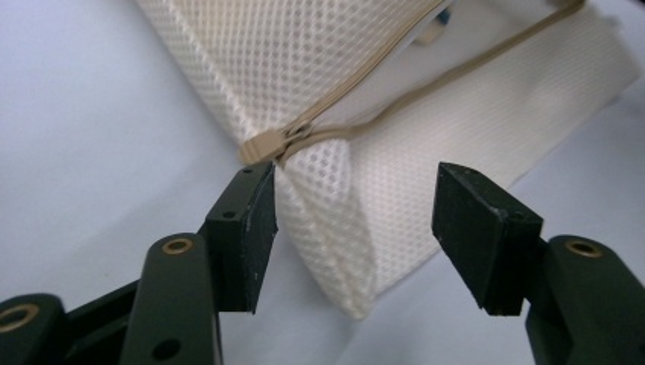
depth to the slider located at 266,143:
0.102 metres
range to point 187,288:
0.058 metres
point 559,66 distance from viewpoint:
0.225 metres
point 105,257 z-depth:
0.126 metres
